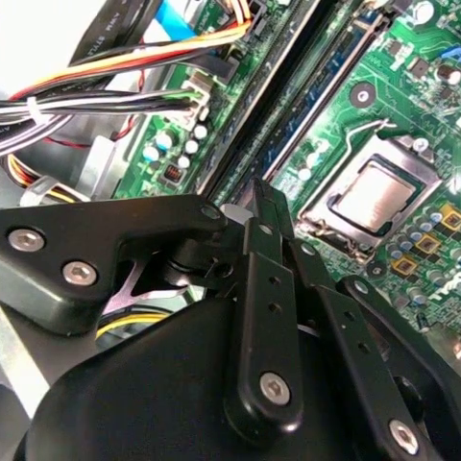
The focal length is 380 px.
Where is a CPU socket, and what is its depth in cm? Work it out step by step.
Position in the image: (366, 199)
Edges: (326, 240), (411, 150)
Apparent size = sqrt((411 - 326)^2 + (240 - 150)^2) = 124 px
Physical size ≈ 6.4 cm
Distance from the camera = focal length * physical size / apparent size = 380 * 6.4 / 124 = 19.6 cm
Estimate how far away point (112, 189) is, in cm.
21.7
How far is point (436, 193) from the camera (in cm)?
19.8
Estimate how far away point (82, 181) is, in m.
0.21
